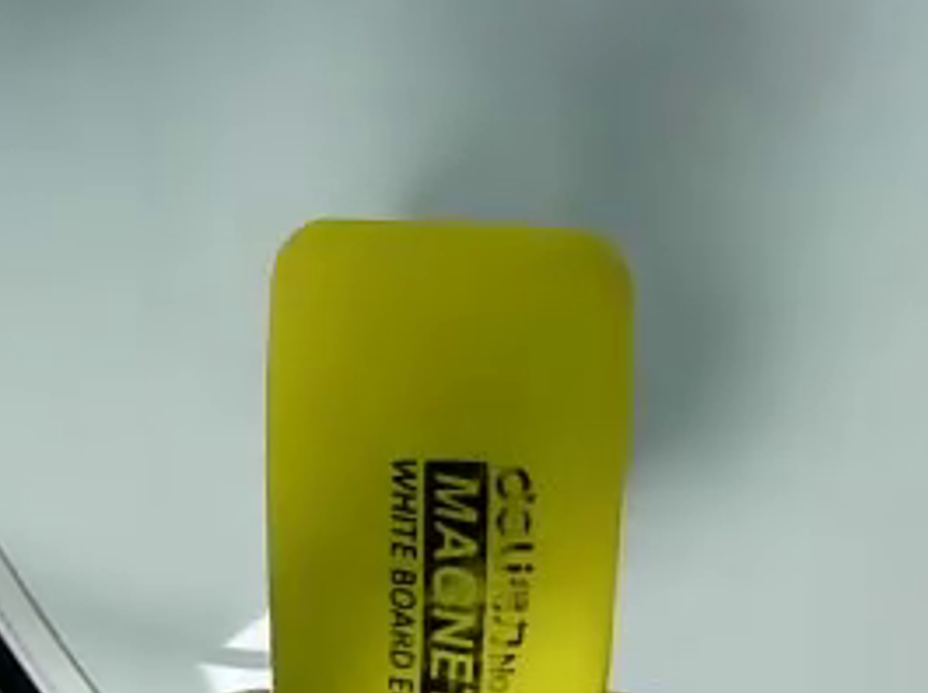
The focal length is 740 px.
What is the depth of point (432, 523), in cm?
8.8
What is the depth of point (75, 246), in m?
0.185
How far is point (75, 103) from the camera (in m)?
0.186
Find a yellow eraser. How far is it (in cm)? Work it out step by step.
Location: (453, 358)
Endpoints: (271, 574), (614, 574)
Size in the image = 614 − 271 = 343 px
Real size ≈ 4.3 cm
Distance from the camera = focal length × real size ÷ size in the image = 740 × 4.3 ÷ 343 = 9.3 cm
